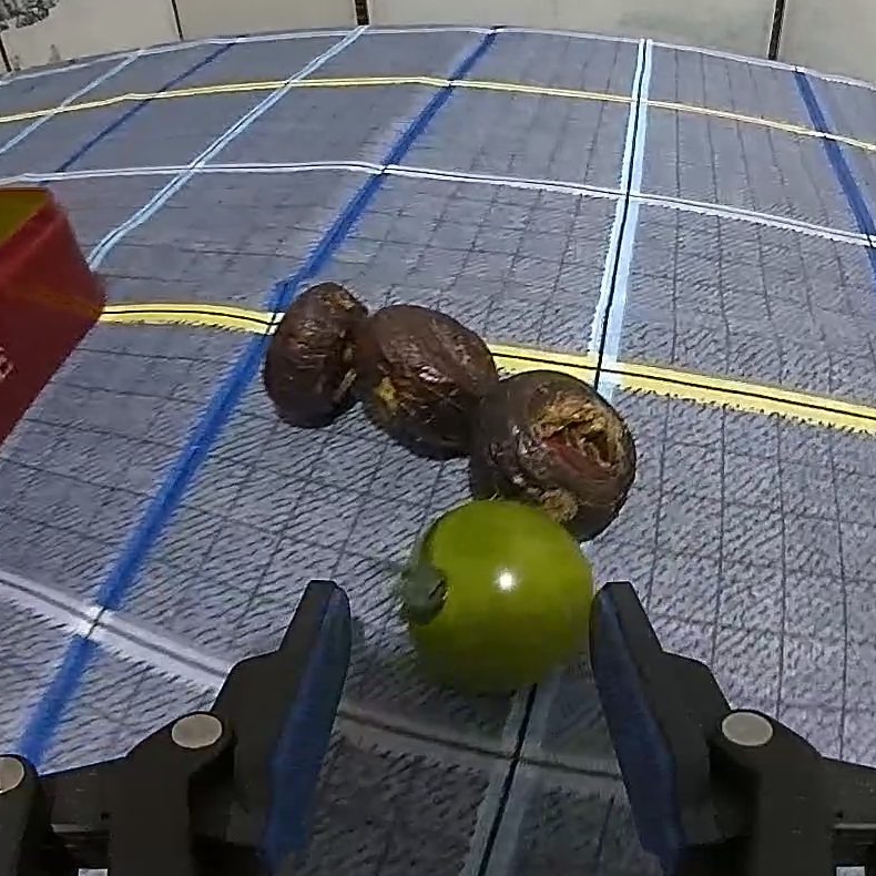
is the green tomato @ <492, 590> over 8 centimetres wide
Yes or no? No.
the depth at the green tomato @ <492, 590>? 11.2 centimetres.
